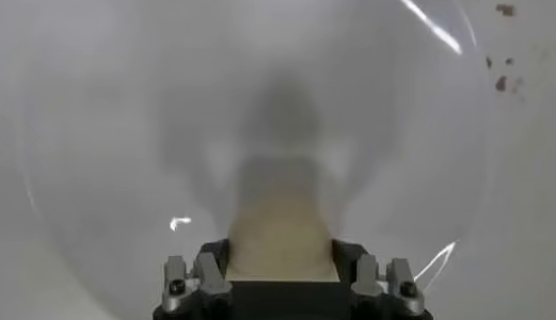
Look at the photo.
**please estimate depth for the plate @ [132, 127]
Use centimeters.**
Estimated at 23.9 cm.

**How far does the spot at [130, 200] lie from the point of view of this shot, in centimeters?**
About 24.3 cm.

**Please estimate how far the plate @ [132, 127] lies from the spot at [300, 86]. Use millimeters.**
About 122 mm apart.

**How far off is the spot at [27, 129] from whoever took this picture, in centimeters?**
Looks like 21.9 cm.

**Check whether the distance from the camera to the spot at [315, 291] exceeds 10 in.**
No

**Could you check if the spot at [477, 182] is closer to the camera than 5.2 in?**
No

